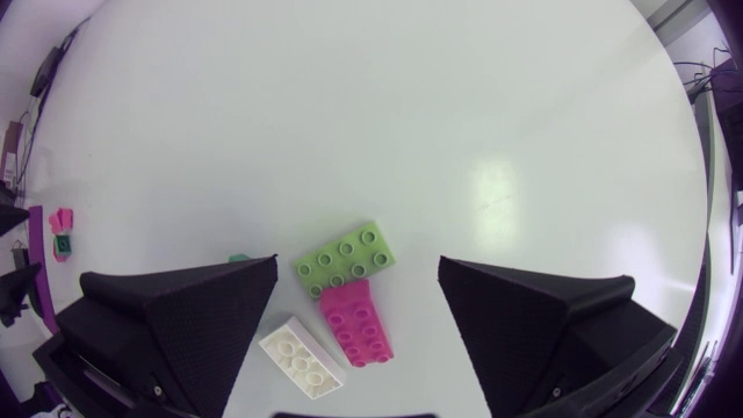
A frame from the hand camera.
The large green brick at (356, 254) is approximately 29 mm in width.
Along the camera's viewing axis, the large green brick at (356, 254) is 169 mm out.
